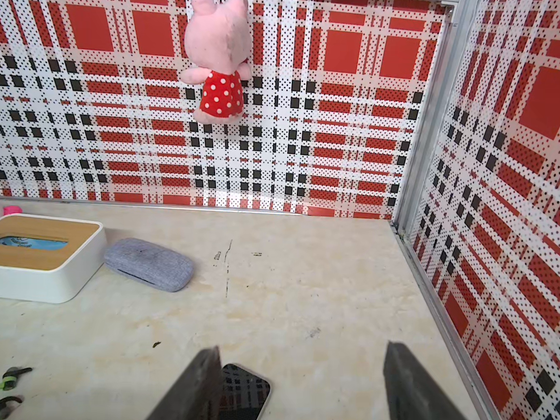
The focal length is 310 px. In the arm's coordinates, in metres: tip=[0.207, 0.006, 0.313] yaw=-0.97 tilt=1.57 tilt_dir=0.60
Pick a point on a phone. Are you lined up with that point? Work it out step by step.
Phone: pixel (245, 388)
Spot straight below the gripper: below the picture
Gap right in the picture ≈ -0.049 m
Gap up in the picture ≈ 0.179 m
Picture right, in the arm's axes = (cos(yaw), sin(yaw)) = (cos(-0.97), sin(-0.97)) = (0.565, -0.825)
Picture up, in the arm's axes = (-sin(yaw), cos(yaw)) = (0.825, 0.565)
Move = gap right × picture right + gap up × picture up = -0.049 × (0.565, -0.825) + 0.179 × (0.825, 0.565) = (0.120, 0.142) m
Target = tip + move = (0.207, 0.006) + (0.120, 0.142) = (0.327, 0.148) m
Distance to move = √(0.120² + 0.142²) = 0.186 m
Lined up (within 0.02 m)? 0.186 ≥ 0.02, so no
